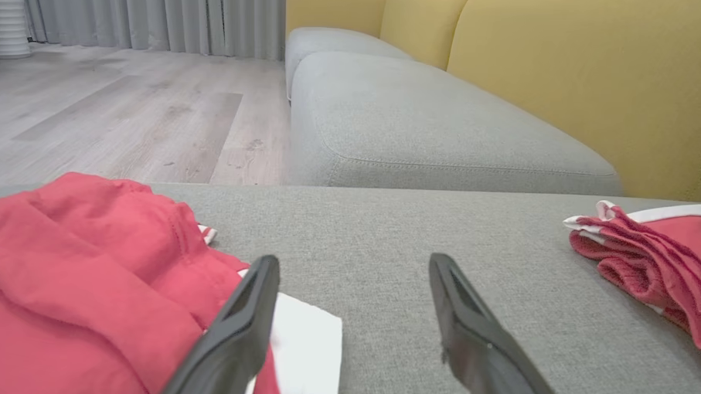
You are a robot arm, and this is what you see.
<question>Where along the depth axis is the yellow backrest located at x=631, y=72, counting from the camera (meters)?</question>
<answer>0.73 metres.</answer>
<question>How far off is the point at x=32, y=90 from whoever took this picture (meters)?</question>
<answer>1.85 metres.</answer>
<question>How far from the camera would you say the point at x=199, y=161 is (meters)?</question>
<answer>1.30 metres.</answer>
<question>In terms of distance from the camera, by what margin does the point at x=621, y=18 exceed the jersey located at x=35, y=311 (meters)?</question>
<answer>0.63 metres.</answer>
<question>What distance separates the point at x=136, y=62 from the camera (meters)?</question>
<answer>2.68 metres.</answer>
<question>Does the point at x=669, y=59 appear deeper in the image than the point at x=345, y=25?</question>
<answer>No.</answer>
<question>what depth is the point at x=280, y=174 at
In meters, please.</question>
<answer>1.28 metres.</answer>
